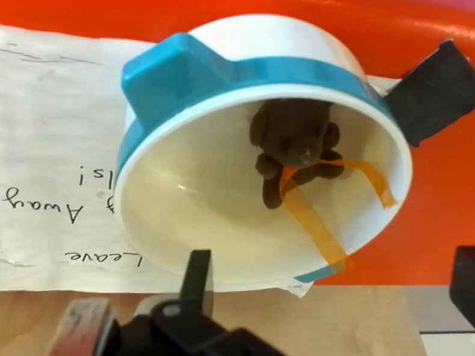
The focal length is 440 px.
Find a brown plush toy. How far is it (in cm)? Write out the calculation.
Location: (293, 131)
Edges: (258, 157), (338, 140)
Span in the image = sqrt((338 - 258)**2 + (157 - 140)**2) = 82 px
Physical span ~ 3.8 cm
Distance = focal length * physical span / span in the image = 440 * 3.8 / 82 = 20.4 cm
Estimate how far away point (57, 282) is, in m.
0.323
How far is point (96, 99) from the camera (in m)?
0.207
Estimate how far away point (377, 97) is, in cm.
17.4
